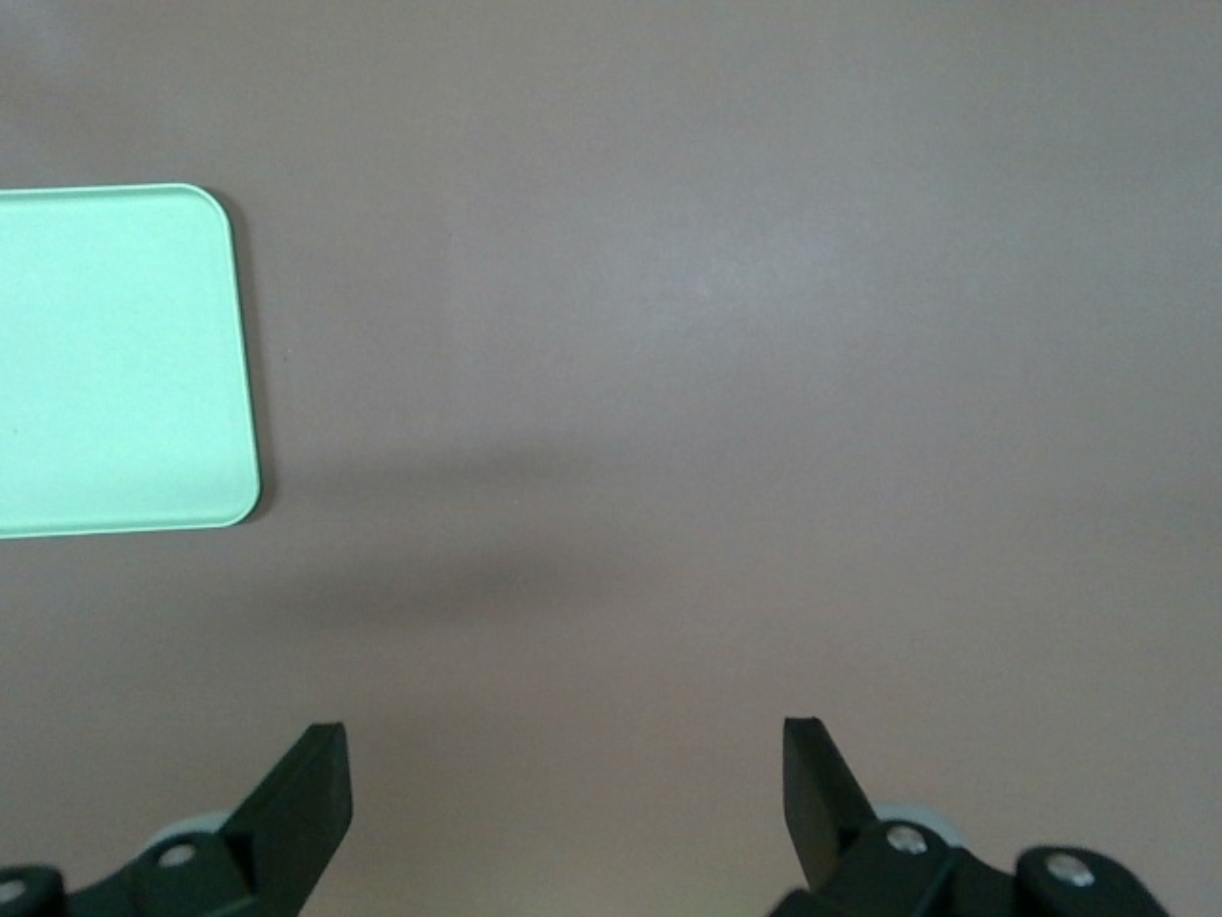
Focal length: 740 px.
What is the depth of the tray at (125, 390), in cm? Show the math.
Actual span ≈ 26.6 cm
Edges: (116, 188), (130, 530)
Apparent span = √((130 − 116)² + (530 − 188)²) = 342 px
Distance = focal length × actual span / apparent span = 740 × 26.6 / 342 = 57.6 cm
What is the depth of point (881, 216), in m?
0.573
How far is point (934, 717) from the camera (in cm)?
63.5
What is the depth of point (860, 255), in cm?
57.7
